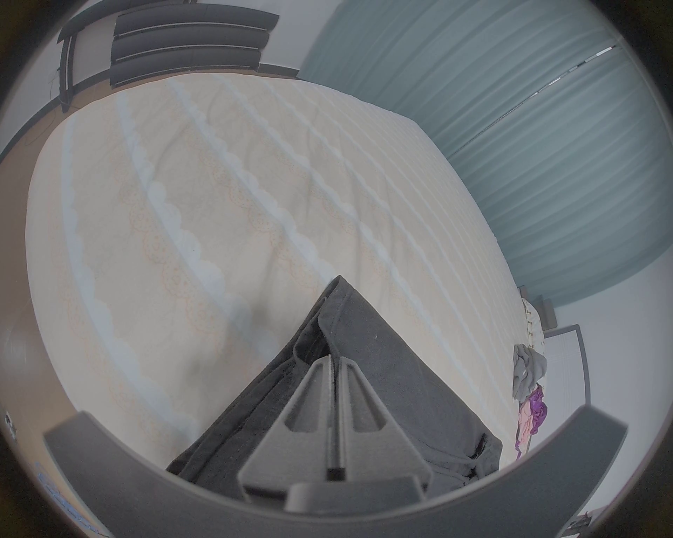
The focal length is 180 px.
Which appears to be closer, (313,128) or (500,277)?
(313,128)

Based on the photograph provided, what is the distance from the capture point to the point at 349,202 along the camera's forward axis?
21.1 centimetres

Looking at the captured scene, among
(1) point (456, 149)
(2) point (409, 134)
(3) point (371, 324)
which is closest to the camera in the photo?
(3) point (371, 324)

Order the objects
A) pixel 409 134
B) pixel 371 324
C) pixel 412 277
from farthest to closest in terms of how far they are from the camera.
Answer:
1. pixel 409 134
2. pixel 412 277
3. pixel 371 324

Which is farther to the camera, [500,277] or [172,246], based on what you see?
[500,277]

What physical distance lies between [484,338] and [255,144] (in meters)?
0.53

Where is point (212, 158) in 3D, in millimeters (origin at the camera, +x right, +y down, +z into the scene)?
(-116, -105, 135)

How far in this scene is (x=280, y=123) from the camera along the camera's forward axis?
0.20 meters

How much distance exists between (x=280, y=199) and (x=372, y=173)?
0.18 meters

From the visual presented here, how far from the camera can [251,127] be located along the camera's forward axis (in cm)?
17.4

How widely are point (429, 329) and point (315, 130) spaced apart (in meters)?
0.33

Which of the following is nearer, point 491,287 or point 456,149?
point 491,287

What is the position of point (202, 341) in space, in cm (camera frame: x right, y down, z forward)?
(-8.3, 4.5, 9.3)

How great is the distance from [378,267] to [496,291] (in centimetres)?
58.3

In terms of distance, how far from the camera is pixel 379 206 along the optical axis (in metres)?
0.24

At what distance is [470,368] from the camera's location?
24.7cm

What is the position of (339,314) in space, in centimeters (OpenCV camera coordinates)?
(0.3, 3.6, 14.4)

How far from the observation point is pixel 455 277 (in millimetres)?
311

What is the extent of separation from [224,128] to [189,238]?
14.6 cm

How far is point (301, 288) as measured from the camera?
0.14 m

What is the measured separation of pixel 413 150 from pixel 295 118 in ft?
1.45

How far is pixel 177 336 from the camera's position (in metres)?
0.09

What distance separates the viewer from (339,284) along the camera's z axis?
0.16m
